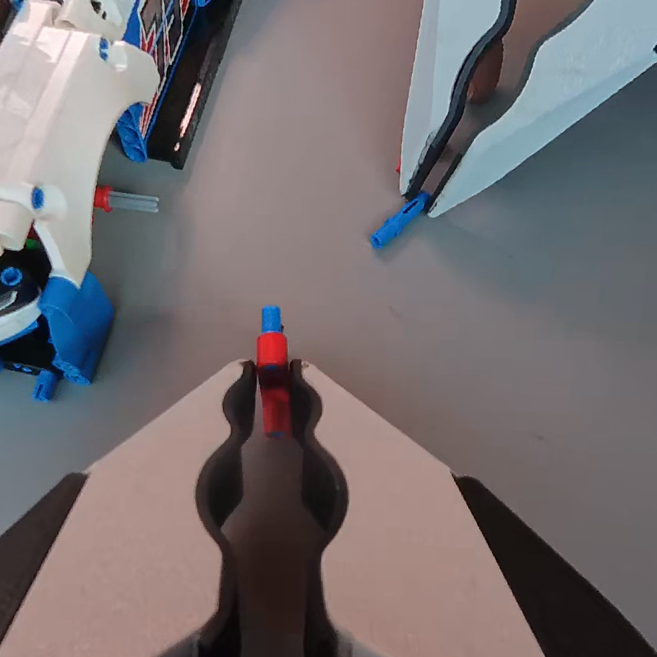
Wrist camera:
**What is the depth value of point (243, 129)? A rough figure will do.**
209 mm.

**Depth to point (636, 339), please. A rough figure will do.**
180 mm.

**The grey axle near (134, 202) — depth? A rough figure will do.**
172 mm.

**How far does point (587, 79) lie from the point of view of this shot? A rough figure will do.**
163 mm.

